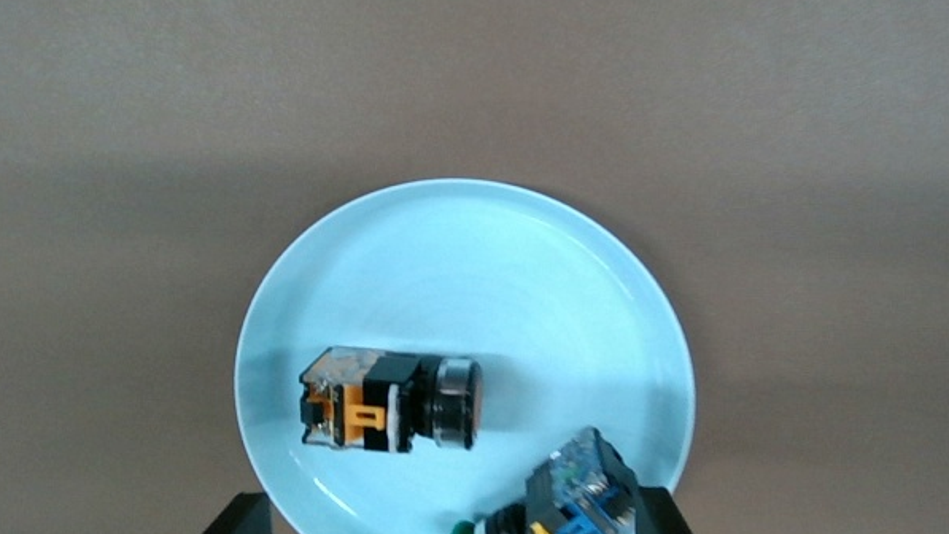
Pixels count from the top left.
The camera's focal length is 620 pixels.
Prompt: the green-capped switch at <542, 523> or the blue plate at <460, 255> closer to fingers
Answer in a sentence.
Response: My pick is the green-capped switch.

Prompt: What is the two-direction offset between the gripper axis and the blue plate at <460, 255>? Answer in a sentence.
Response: Move 0.4 centimeters to the left and 6.0 centimeters up.

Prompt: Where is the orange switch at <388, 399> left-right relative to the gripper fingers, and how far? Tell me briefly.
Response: Best guess: 3.0 centimeters to the left.

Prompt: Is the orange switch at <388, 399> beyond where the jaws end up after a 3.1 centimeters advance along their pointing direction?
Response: yes

